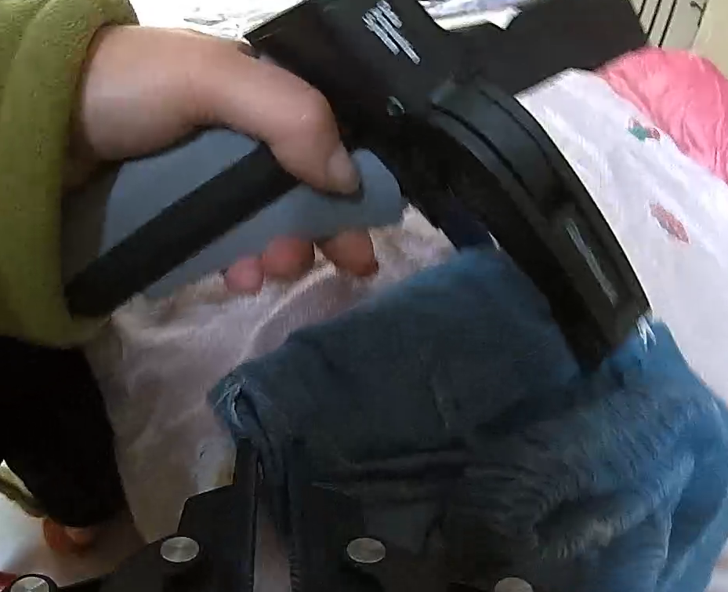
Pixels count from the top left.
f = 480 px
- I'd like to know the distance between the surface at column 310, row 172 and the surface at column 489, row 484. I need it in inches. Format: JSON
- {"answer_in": 4.2}
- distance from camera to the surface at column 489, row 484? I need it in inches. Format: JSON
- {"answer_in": 5.5}
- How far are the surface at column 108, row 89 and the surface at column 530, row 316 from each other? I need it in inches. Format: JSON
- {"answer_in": 6.1}
